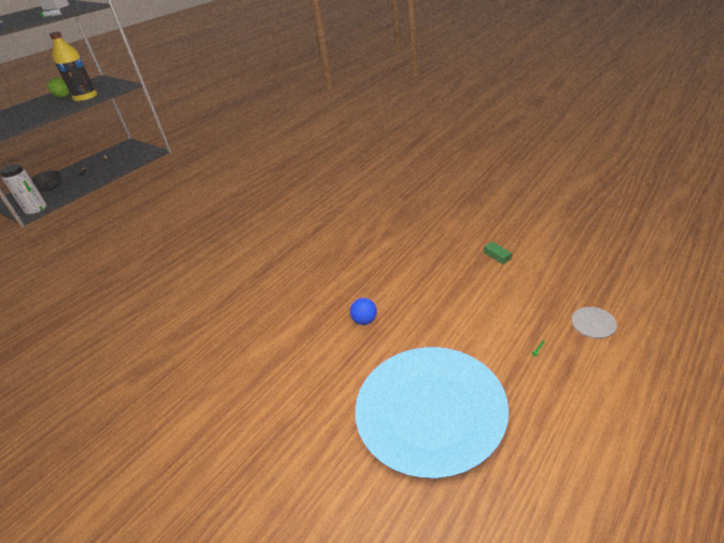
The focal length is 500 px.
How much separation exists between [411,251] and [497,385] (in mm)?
449

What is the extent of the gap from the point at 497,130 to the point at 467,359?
1035 millimetres

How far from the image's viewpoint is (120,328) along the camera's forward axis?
113.7 cm

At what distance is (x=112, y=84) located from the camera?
1.708 m

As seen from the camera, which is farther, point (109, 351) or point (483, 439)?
point (109, 351)

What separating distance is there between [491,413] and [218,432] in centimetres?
47.6

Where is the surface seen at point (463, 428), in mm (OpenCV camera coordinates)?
(172, 263, 824)

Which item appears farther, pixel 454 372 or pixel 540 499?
pixel 454 372

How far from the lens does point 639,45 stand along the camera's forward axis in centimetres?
219.3

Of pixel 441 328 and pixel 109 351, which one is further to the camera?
pixel 109 351

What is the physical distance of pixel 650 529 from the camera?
666 millimetres

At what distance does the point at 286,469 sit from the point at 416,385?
26.4 centimetres

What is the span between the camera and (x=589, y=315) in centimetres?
97.9

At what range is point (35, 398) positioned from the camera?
1.011 m

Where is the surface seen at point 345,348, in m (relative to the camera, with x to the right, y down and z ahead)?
(-0.031, 0.154, 1.003)

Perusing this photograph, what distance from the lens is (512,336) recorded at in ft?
3.175

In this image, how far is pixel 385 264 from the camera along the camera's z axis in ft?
3.915
